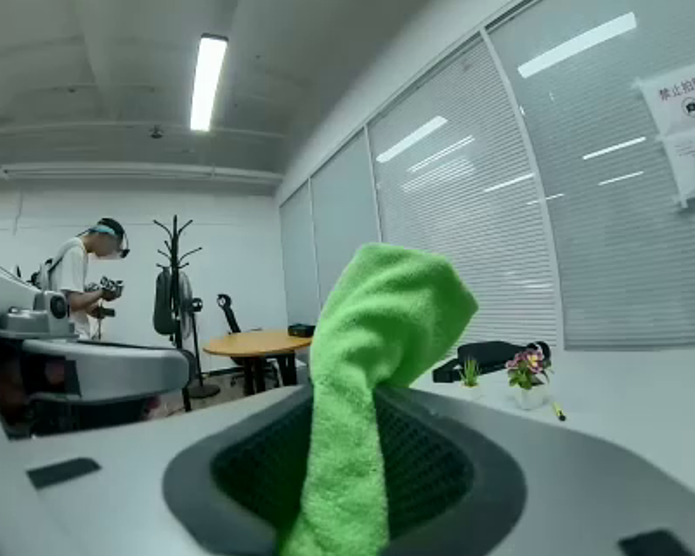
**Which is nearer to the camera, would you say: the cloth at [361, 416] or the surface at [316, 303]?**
From the camera's viewpoint, the closer of the cloth at [361, 416] and the surface at [316, 303] is the cloth at [361, 416].

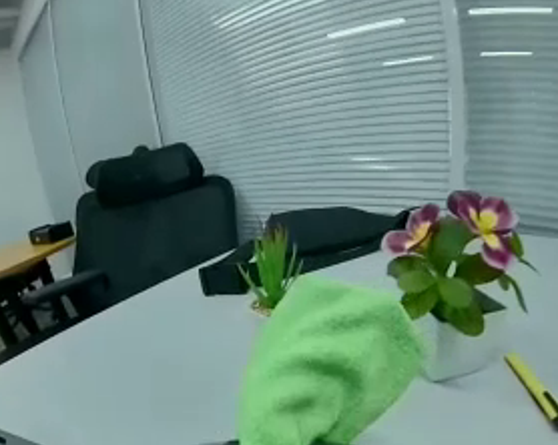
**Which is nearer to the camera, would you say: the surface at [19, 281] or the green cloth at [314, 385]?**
From the camera's viewpoint, the closer of the surface at [19, 281] and the green cloth at [314, 385] is the green cloth at [314, 385].

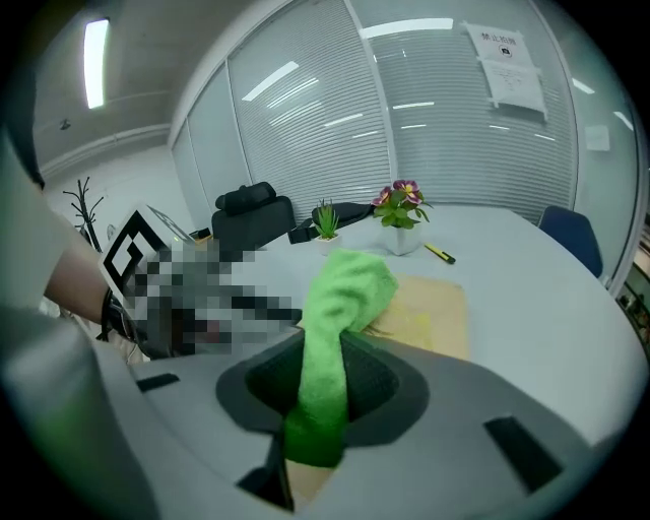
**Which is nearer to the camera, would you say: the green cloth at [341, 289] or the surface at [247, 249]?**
From the camera's viewpoint, the closer of the green cloth at [341, 289] and the surface at [247, 249] is the green cloth at [341, 289].

